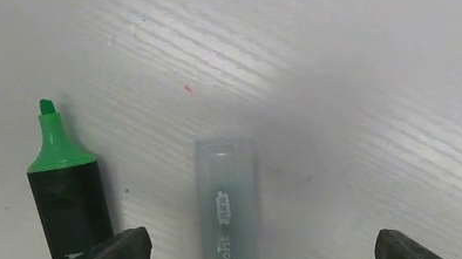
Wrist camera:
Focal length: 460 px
[request] What advance is still needed to bring the fingertips level with the green cap located at <61, 152> (inches)?
[reply] That'd be 1.6 inches.
[request] If you want to line up with the green cap located at <61, 152>, is it a left or a right move?
[reply] Looks like left.
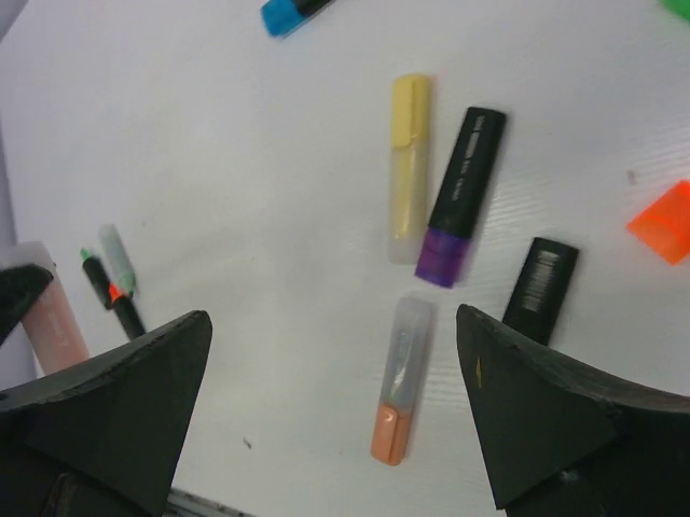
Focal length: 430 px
[request] What advance is still needed to bring the fingertips level with the orange cap located at <391, 430> (inches)?
[reply] That'd be 0.6 inches.
[request] If you want to line up with the blue cap located at <281, 15>, is it a left or a right move?
[reply] Looks like left.
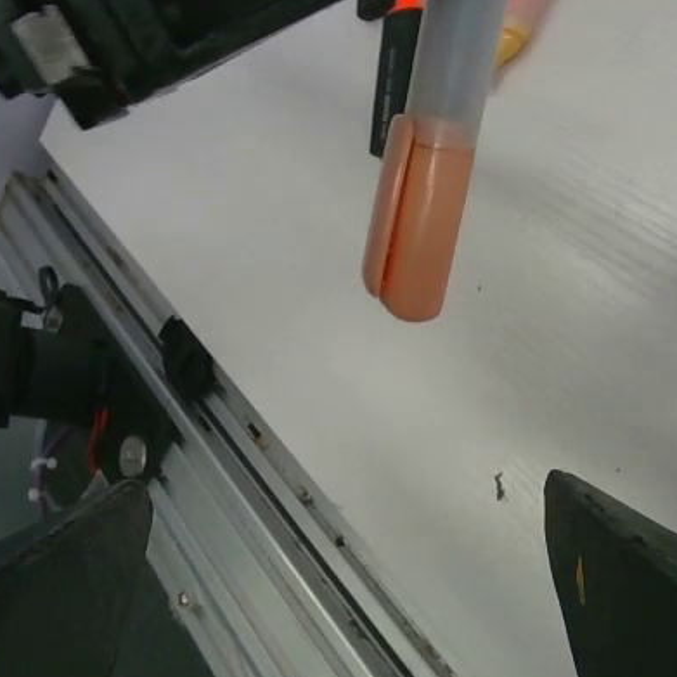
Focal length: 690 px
[request] What advance is still needed to bring the fingertips level with the pastel orange highlighter located at <431, 139> (inches)?
[reply] That'd be 2.2 inches.
[request] If you want to line up with the pastel orange highlighter located at <431, 139>, is it a left or a right move?
[reply] Looks like right.
